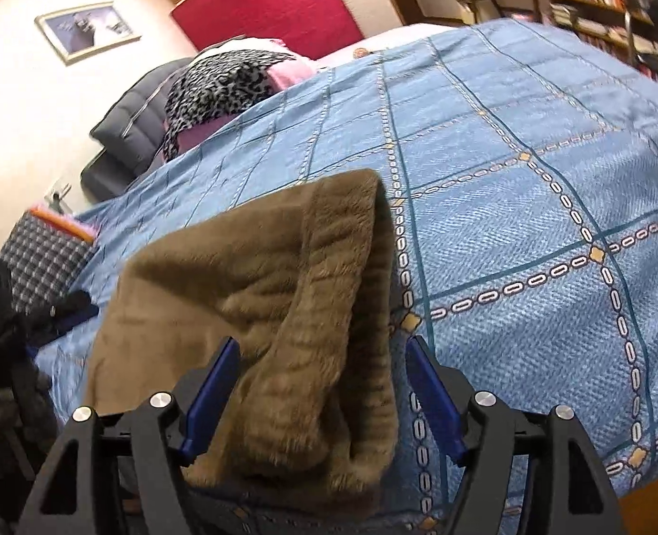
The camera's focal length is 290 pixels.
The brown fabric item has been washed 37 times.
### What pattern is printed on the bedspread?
Crisscrossing chain-like lines

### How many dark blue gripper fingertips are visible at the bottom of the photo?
Two

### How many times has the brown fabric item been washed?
37 times

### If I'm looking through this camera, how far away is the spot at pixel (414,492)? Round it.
5 inches

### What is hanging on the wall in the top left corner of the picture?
It is a framed picture.

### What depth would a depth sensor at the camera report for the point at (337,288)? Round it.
5 inches

